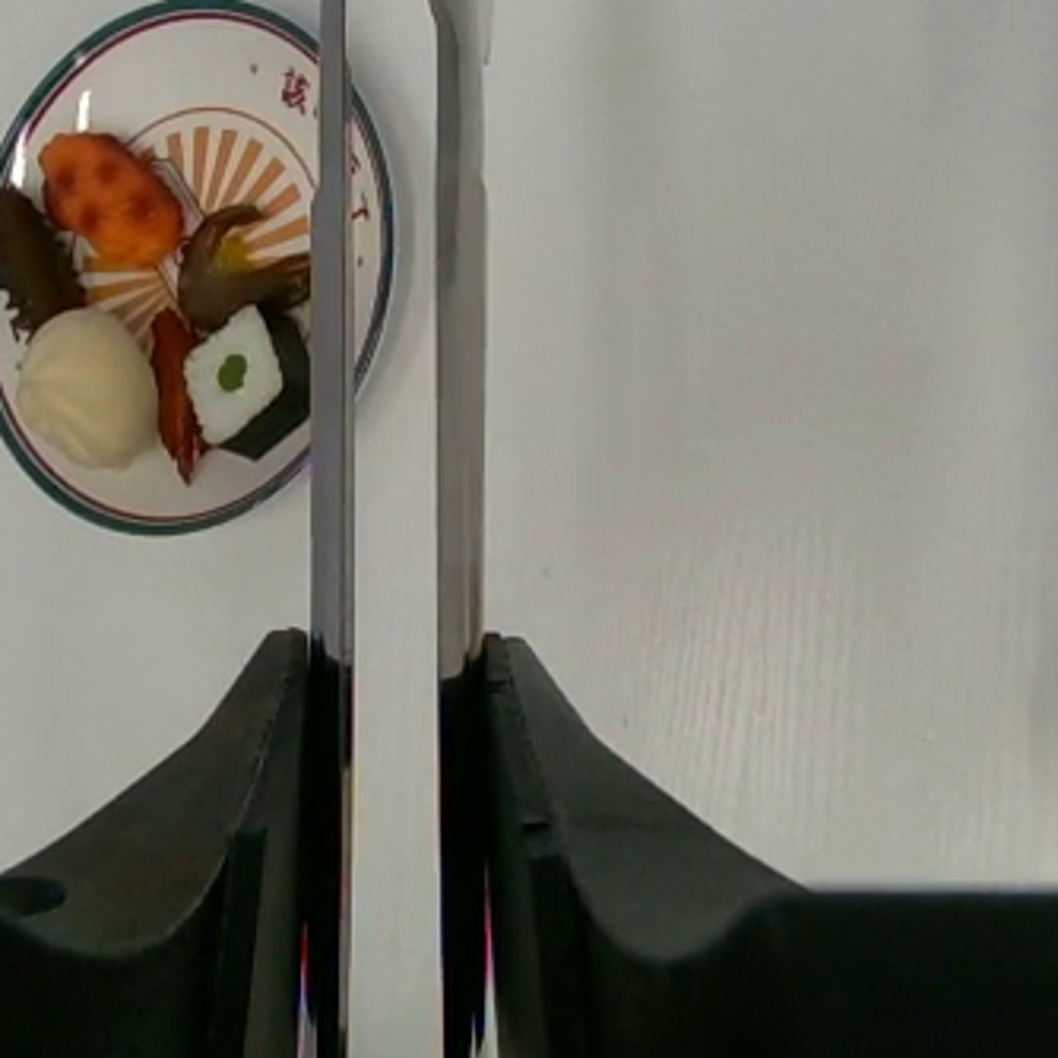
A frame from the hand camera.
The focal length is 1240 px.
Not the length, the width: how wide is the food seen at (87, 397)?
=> Maybe 1.9 inches.
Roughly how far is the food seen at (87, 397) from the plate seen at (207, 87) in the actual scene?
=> Roughly 5.1 inches in a straight line.
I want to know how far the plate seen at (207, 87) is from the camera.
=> It's about 18.4 inches away.
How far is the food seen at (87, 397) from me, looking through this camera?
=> Roughly 17.2 inches.
